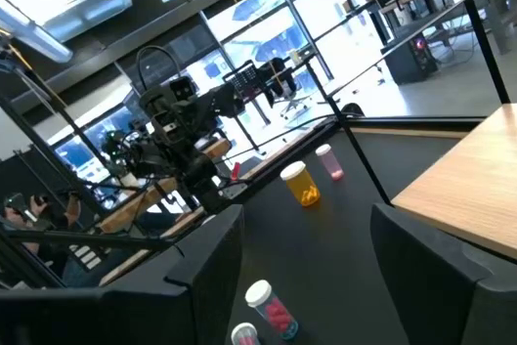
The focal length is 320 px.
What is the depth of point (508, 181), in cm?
27.1
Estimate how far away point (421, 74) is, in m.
3.341
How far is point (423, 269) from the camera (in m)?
0.075
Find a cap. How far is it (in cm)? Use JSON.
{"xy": [259, 291], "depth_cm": 30.8}
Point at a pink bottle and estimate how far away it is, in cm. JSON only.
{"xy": [323, 150], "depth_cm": 57.2}
